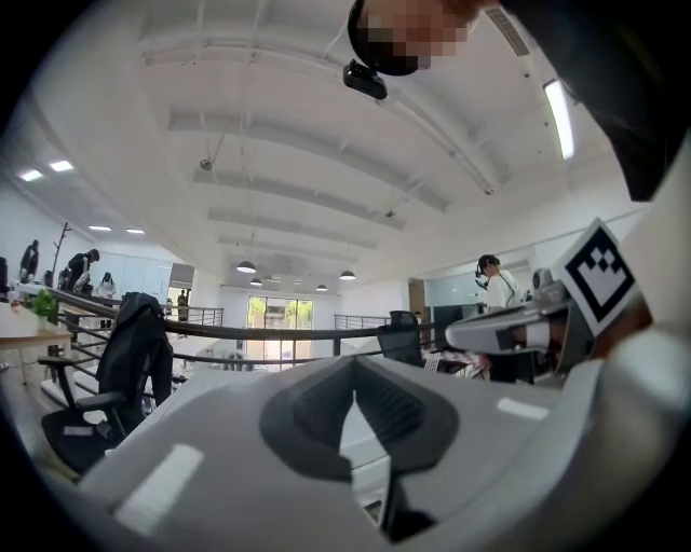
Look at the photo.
farther one between pixel (x=419, y=284) and pixel (x=387, y=209) ... pixel (x=419, y=284)
pixel (x=337, y=353) camera range ... 120 cm
pixel (x=206, y=229) z distance from camera ... 323 cm
camera-to-pixel (x=353, y=230) distance ... 418 cm
closer to camera (pixel (x=269, y=216) vs pixel (x=322, y=254)) ... pixel (x=269, y=216)
distance from pixel (x=353, y=230) to pixel (x=337, y=353) ... 349 cm
